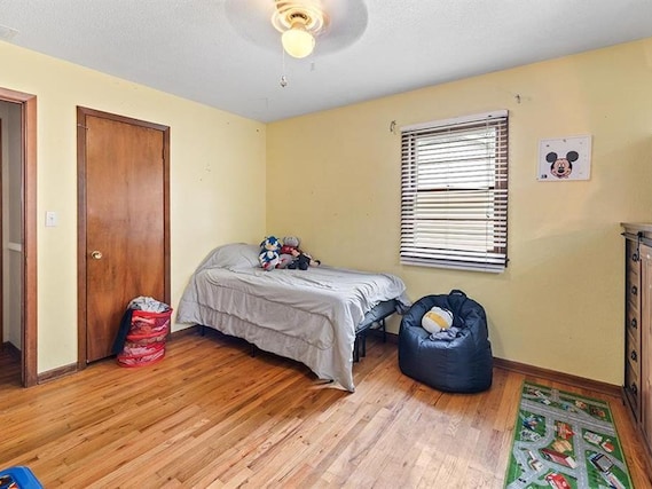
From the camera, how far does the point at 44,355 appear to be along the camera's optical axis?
2.66 m

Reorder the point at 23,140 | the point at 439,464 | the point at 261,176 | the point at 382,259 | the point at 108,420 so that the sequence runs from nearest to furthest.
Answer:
the point at 439,464 → the point at 108,420 → the point at 23,140 → the point at 382,259 → the point at 261,176

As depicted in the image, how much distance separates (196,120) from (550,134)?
3228mm

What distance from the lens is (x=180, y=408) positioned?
226cm

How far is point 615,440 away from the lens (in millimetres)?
1823

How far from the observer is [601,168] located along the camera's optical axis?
7.54 ft

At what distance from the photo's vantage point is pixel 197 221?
12.0 feet

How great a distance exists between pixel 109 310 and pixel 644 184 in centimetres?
417

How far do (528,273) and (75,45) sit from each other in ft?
12.1

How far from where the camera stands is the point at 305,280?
303 centimetres

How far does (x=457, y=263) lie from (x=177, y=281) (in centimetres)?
272

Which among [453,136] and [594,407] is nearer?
[594,407]

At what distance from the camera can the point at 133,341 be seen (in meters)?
2.87

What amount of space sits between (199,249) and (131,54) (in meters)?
1.84

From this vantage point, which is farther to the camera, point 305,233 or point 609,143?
point 305,233

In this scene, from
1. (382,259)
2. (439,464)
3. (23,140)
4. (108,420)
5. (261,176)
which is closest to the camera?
(439,464)

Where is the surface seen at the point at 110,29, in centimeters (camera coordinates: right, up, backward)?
(-135, 135, -220)

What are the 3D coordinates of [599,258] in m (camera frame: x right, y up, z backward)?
(1.92, -0.10, -2.32)

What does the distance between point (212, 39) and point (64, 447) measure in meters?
2.56

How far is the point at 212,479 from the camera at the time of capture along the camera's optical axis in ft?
5.40

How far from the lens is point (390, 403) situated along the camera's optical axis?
2.28 m

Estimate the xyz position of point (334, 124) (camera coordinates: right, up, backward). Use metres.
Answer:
(0.09, 1.29, -3.67)
